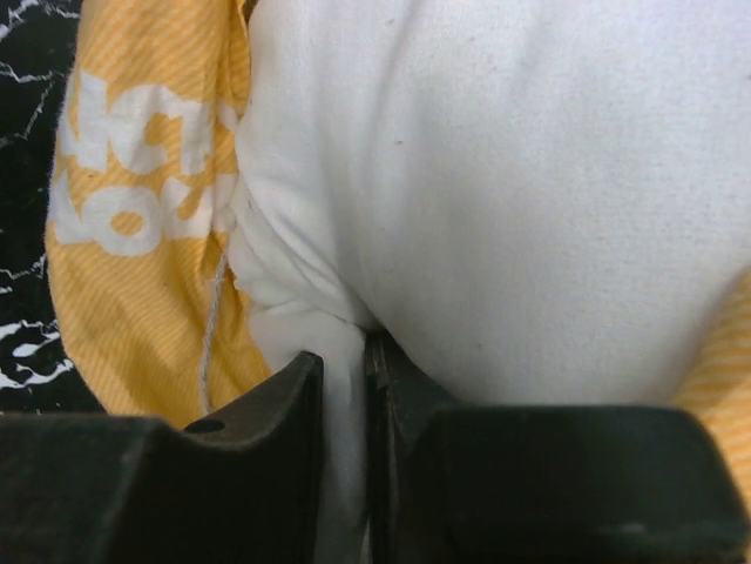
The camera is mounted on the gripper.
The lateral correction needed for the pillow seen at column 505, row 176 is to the right.
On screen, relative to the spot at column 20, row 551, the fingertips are higher.
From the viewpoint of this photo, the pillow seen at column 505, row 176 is 8.9 cm away.
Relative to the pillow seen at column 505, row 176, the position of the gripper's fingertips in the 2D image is lower.
